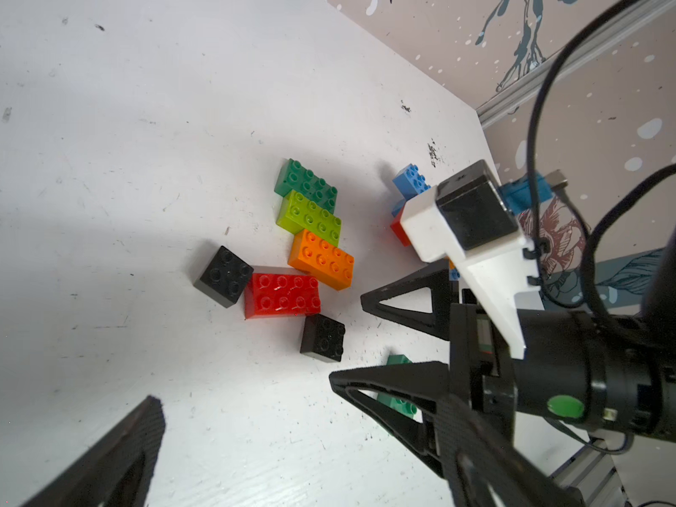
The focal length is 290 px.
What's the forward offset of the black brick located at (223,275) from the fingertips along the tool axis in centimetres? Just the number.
11.7
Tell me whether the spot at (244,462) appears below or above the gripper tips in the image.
below
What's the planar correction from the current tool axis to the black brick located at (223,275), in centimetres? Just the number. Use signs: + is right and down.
(-5.6, 2.4)
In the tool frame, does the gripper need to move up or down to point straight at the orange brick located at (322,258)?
down
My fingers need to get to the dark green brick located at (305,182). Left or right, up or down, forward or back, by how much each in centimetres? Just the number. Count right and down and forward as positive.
(0.7, -1.4, 21.8)
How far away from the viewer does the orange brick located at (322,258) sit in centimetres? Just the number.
26.7
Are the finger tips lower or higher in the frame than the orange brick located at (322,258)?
lower
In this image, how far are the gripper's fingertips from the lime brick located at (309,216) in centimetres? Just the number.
19.5
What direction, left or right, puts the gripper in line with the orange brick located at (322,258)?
right
